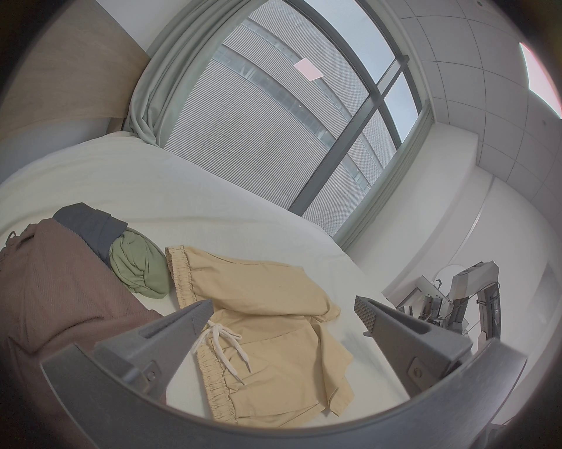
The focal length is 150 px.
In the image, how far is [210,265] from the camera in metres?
0.247

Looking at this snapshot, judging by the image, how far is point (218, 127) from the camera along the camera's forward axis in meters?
0.918

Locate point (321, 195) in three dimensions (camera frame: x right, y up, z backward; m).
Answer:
(0.426, 0.309, -1.551)

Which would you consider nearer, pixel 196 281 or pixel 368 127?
pixel 196 281

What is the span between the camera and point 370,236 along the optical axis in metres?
1.946

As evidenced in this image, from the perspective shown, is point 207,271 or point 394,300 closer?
point 207,271

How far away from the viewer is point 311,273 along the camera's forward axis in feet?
1.974

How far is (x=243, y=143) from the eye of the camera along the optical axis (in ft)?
3.488

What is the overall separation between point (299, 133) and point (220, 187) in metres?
0.863

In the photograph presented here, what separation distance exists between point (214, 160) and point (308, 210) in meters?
1.015

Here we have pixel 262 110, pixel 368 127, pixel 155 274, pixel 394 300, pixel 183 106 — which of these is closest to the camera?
pixel 155 274

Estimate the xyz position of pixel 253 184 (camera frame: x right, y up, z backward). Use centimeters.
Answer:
(-23.7, 35.8, -129.9)

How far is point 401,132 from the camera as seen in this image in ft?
5.089

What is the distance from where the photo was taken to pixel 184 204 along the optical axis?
17.76 inches

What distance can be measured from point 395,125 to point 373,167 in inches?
27.71

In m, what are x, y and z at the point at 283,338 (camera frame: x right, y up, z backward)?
(0.006, -0.227, -0.262)

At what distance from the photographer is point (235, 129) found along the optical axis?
38.46 inches

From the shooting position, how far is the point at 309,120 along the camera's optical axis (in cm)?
115.7

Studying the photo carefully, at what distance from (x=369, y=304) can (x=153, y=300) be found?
29.2 cm

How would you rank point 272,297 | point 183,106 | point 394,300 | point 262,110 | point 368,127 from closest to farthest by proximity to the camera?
point 272,297 < point 183,106 < point 262,110 < point 368,127 < point 394,300

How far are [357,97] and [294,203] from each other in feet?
4.402

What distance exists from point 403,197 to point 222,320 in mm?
2398
